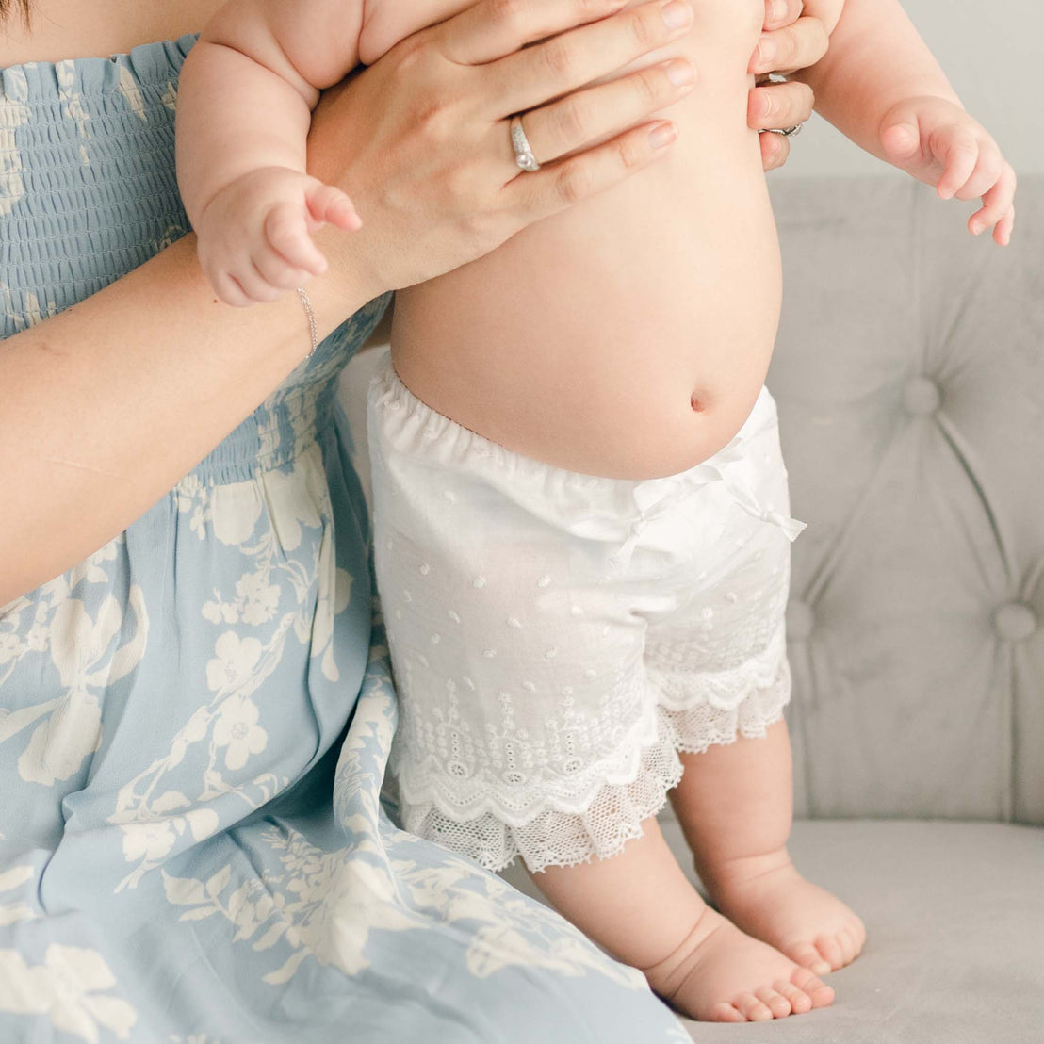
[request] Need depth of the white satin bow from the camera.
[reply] 24.7 inches.
